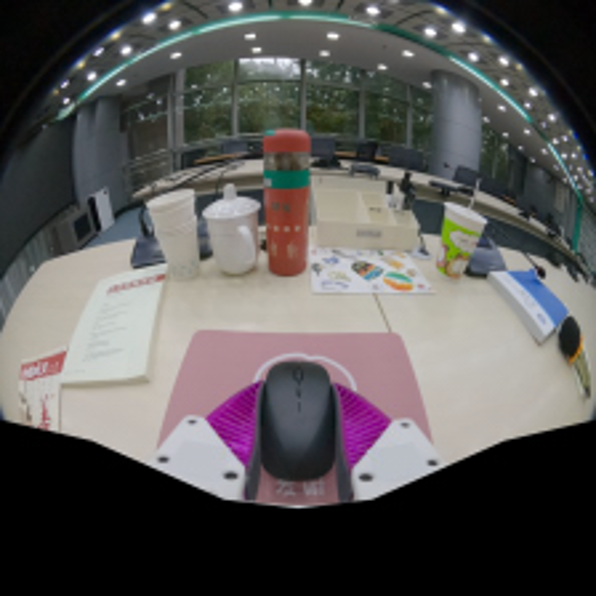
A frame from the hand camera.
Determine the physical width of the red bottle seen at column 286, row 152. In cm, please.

6.0

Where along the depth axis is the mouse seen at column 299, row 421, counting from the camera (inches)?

4.8

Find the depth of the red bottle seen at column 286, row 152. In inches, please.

10.3

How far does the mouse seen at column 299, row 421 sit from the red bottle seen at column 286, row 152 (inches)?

11.7

